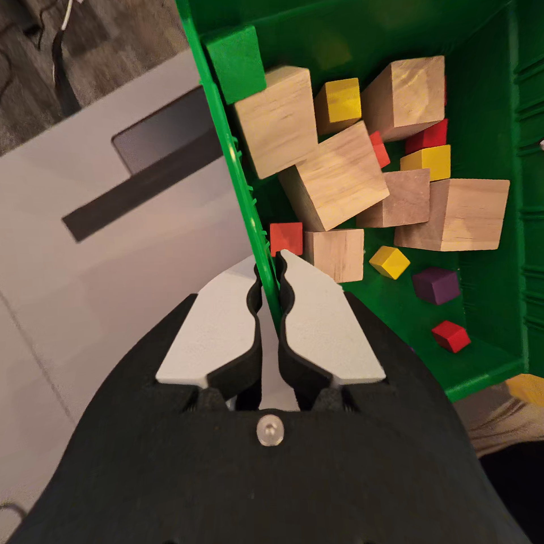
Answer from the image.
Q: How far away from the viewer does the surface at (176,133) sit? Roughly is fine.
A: around 15 inches
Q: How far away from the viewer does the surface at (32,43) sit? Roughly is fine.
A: around 42 inches
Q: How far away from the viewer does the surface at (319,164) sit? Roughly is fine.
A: around 6 inches
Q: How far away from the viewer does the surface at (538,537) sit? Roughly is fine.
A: around 12 inches
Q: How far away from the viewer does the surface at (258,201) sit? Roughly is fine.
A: around 7 inches
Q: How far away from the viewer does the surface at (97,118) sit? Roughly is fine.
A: around 15 inches
